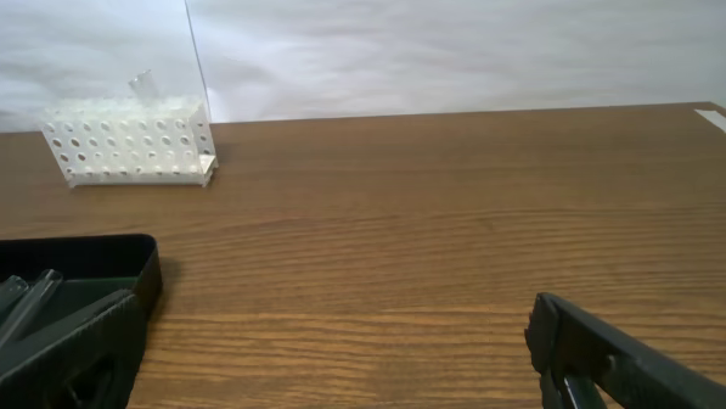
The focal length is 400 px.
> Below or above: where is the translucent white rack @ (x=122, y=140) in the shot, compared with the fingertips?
above
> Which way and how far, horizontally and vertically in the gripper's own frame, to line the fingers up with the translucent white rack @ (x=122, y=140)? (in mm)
249 millimeters to the left and 87 millimeters down
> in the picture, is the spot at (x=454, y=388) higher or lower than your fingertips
lower
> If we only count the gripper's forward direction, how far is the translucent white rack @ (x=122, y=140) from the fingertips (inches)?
~13.7 inches
